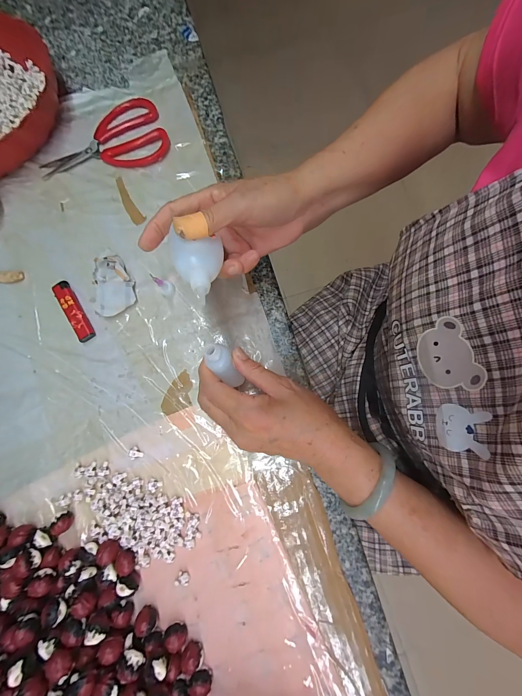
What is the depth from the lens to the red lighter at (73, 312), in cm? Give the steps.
Opposite edges: (58, 282), (89, 340)
True size across the view ≈ 7.6 cm
Size in the image = √((89 - 58)² + (340 - 282)²) = 66 px
Focal length ≈ 280 px
Depth = focal length · true size / size in the image = 280 · 7.6 / 66 = 32.2 cm
